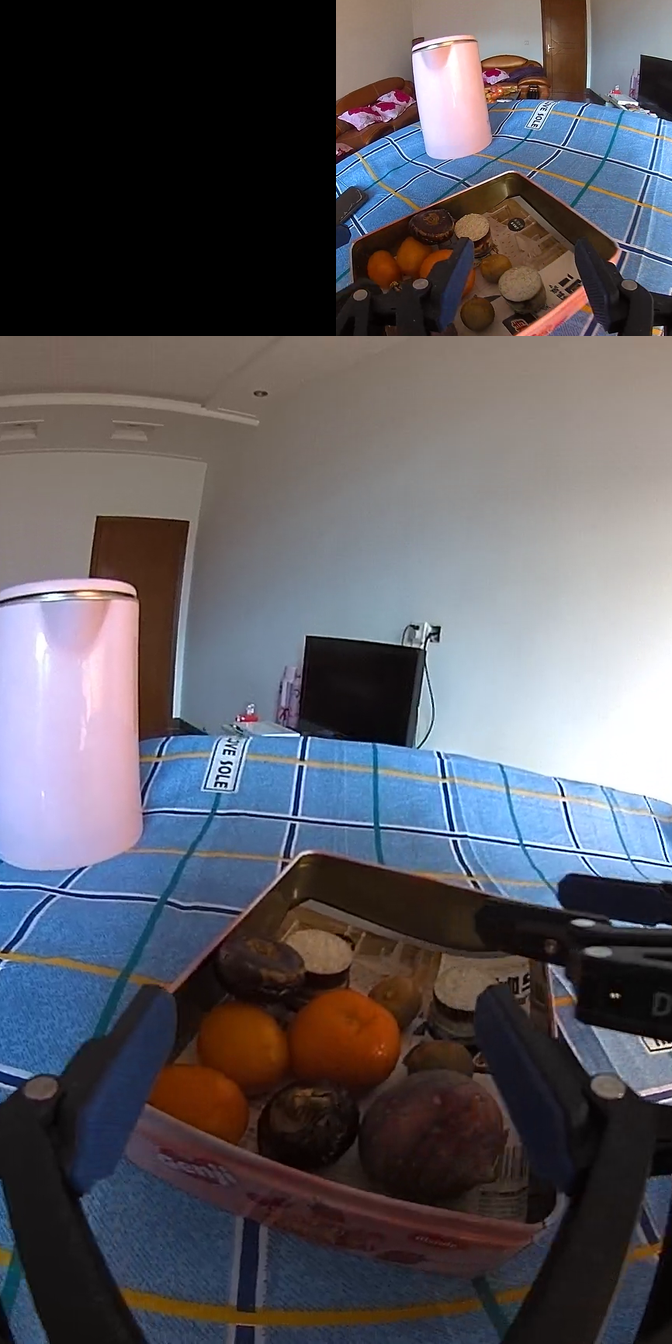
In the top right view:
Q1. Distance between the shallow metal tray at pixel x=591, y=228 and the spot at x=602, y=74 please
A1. Approx. 3855 mm

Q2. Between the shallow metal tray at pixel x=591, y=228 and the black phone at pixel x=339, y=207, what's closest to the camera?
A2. The shallow metal tray

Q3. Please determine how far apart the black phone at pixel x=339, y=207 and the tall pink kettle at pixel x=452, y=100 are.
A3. Approx. 263 mm

